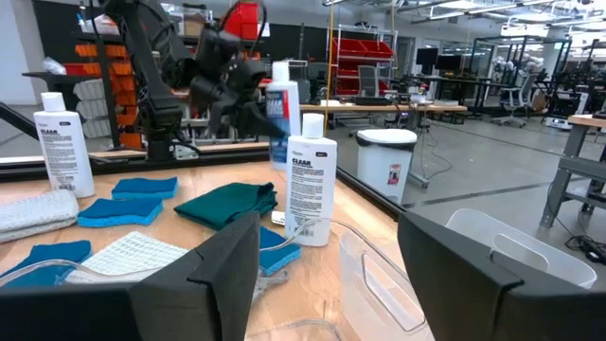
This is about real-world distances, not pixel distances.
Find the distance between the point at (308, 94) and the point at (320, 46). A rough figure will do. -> 3.15 m
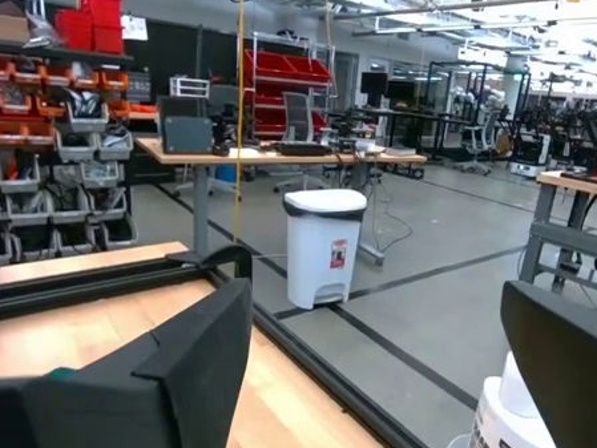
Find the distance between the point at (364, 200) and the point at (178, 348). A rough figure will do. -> 2.26 m
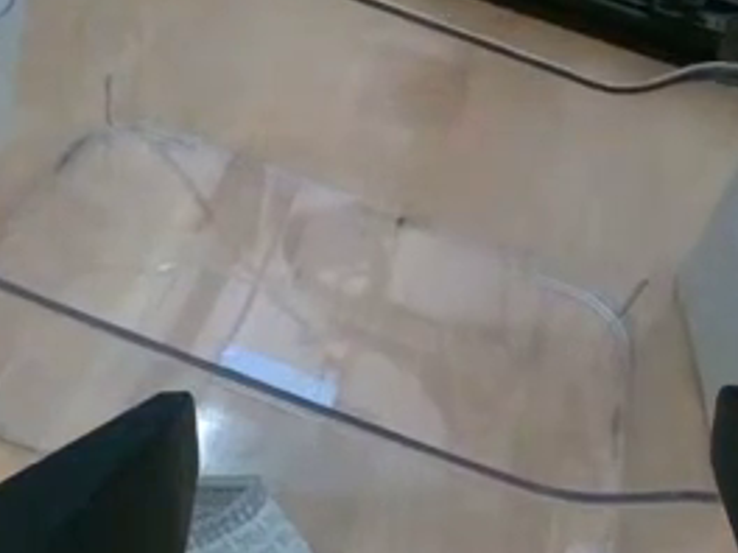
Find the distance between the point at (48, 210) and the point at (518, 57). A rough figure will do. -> 0.25 m
